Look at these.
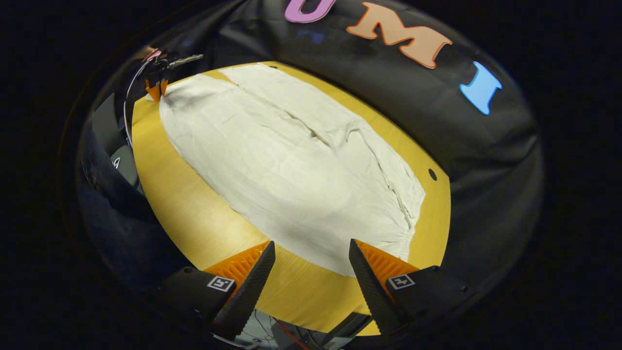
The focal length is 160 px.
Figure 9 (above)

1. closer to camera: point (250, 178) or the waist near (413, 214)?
Point (250, 178)
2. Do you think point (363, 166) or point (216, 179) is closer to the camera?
Point (216, 179)
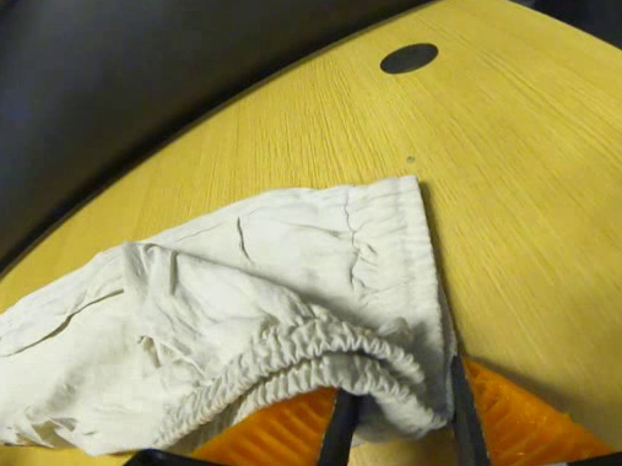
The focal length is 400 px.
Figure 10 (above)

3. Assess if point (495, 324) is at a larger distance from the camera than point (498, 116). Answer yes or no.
No
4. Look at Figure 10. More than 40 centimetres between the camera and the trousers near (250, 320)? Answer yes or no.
No
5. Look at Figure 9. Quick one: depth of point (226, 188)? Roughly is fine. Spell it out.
Twenty-one centimetres
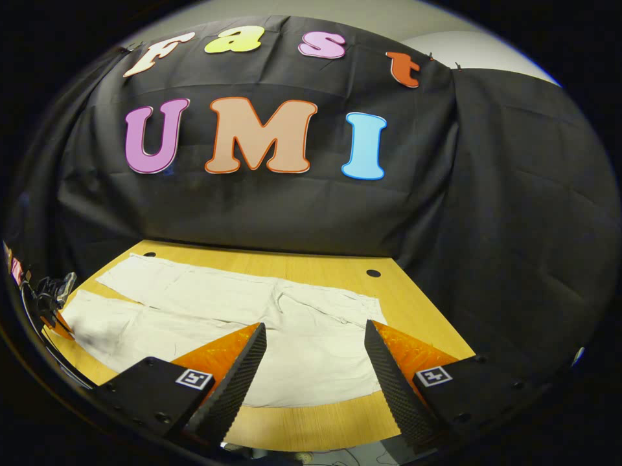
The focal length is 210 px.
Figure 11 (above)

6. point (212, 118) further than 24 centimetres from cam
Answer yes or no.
Yes
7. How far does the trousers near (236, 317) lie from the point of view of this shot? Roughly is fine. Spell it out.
Forty-one centimetres
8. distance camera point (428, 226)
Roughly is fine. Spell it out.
Eighty-four centimetres
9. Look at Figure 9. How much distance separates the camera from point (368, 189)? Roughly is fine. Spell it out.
Thirty centimetres
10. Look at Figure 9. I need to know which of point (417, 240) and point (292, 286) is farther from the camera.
Point (417, 240)
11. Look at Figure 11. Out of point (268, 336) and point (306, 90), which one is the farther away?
Point (306, 90)
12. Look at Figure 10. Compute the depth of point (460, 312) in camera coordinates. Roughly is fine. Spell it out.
Sixteen centimetres
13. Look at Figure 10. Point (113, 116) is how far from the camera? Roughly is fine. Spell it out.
Forty-three centimetres
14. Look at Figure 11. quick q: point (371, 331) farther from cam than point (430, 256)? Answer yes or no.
No
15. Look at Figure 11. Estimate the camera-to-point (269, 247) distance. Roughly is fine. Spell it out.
Seventy-seven centimetres
